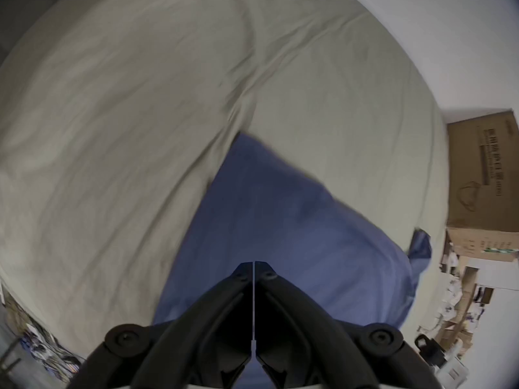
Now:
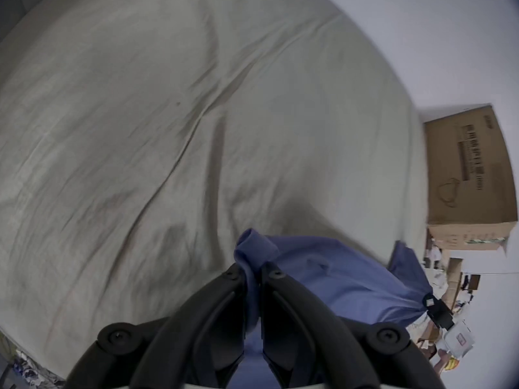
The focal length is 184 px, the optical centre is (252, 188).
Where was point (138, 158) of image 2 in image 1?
[182, 130]
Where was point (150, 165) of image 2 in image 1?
[193, 137]
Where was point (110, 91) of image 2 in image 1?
[155, 70]
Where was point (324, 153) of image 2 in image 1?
[350, 141]
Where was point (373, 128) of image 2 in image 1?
[397, 123]
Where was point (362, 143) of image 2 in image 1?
[387, 136]
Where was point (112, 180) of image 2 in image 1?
[156, 148]
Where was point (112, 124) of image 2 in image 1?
[157, 99]
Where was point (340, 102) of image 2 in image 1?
[367, 96]
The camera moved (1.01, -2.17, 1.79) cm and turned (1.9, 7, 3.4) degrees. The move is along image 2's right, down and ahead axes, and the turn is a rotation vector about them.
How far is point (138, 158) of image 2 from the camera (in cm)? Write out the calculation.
Match in image 1: (182, 130)
Lens distortion: too large to triangulate
Depth ≈ 15.7 cm
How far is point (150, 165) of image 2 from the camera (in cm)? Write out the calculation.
Match in image 1: (193, 137)
Lens distortion: too large to triangulate
Depth ≈ 16.2 cm
